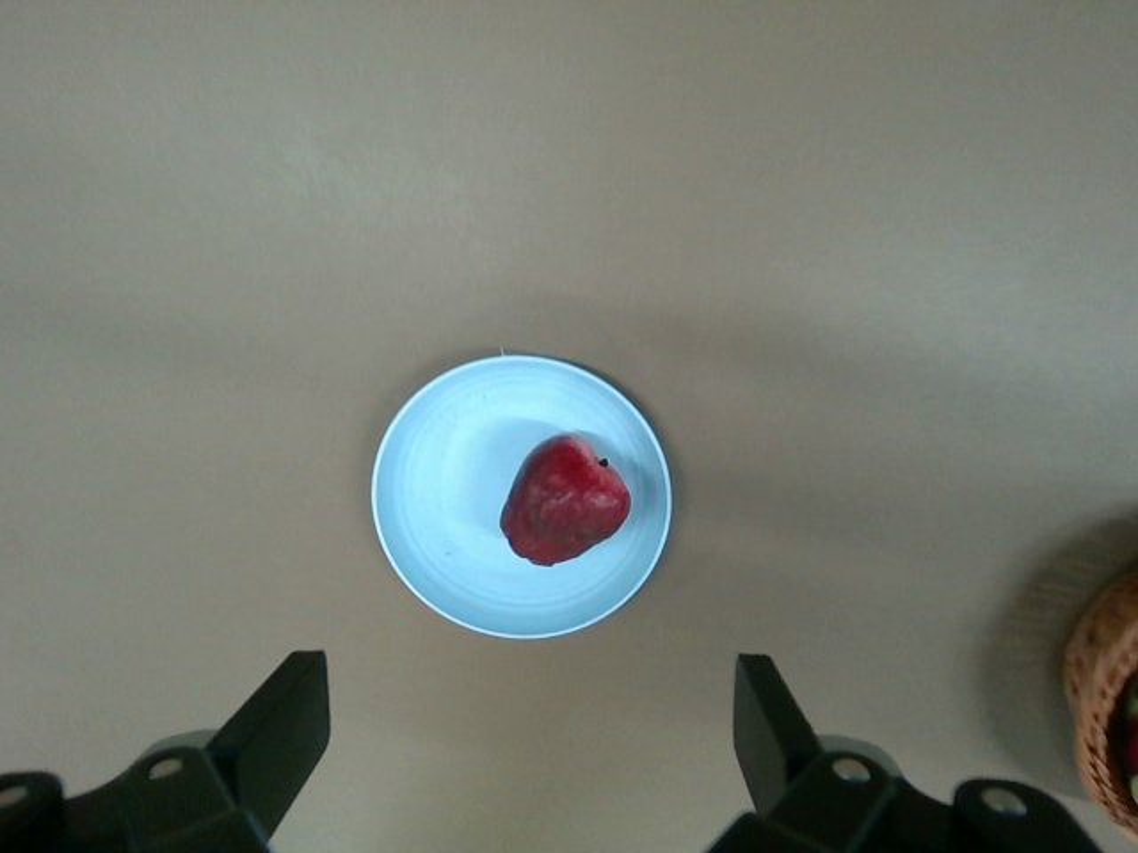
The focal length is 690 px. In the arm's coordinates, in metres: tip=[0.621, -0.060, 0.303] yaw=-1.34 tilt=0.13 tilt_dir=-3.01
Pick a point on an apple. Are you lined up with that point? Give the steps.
Apple: at (566, 500)
Where the gripper would land: (562, 446)
Gap right in the picture ≈ 0.002 m
Gap up in the picture ≈ -0.023 m
Picture right, in the arm's axes = (cos(yaw), sin(yaw)) = (cos(-1.34), sin(-1.34)) = (0.229, -0.973)
Picture up, in the arm's axes = (-sin(yaw), cos(yaw)) = (0.973, 0.229)
Move = gap right × picture right + gap up × picture up = 0.002 × (0.229, -0.973) + (-0.023) × (0.973, 0.229) = (-0.022, -0.007) m
Goal = tip + move = (0.621, -0.060) + (-0.022, -0.007) = (0.599, -0.067) m
Length of the move = √((-0.022)² + (-0.007)²) = 0.023 m
Lined up (within 0.02 m)? 0.023 ≥ 0.02, so no
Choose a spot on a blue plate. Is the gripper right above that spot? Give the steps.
Blue plate: at (436, 514)
Where the gripper would land: (562, 446)
Gap right in the picture ≈ -0.092 m
Gap up in the picture ≈ -0.063 m
Picture right, in the arm's axes = (cos(yaw), sin(yaw)) = (cos(-1.34), sin(-1.34)) = (0.229, -0.973)
Picture up, in the arm's axes = (-sin(yaw), cos(yaw)) = (0.973, 0.229)
Move = gap right × picture right + gap up × picture up = -0.092 × (0.229, -0.973) + (-0.063) × (0.973, 0.229) = (-0.082, 0.075) m
Goal = tip + move = (0.621, -0.060) + (-0.082, 0.075) = (0.539, 0.015) m
Length of the move = √((-0.082)² + 0.075²) = 0.111 m
Lined up (within 0.02 m)? 0.111 ≥ 0.02, so no
